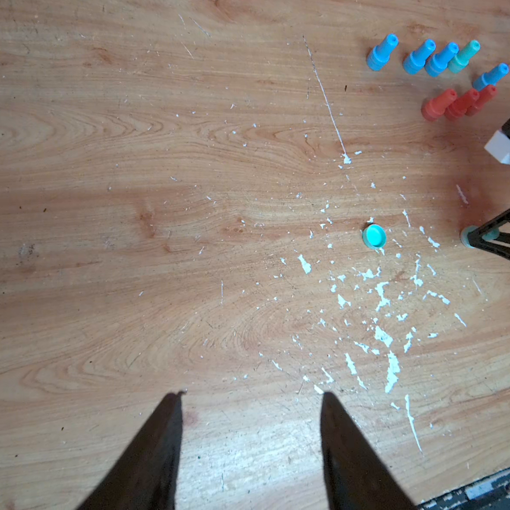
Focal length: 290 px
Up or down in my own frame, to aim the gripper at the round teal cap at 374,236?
down
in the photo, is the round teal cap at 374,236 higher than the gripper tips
yes
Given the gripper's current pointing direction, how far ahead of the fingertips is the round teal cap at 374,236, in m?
0.242m
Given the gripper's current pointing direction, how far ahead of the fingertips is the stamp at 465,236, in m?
0.270m
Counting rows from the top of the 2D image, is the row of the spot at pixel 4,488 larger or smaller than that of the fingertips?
larger
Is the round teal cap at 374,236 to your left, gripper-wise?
no
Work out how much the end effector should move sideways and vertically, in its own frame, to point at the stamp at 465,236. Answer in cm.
right 27.7cm and down 7.2cm
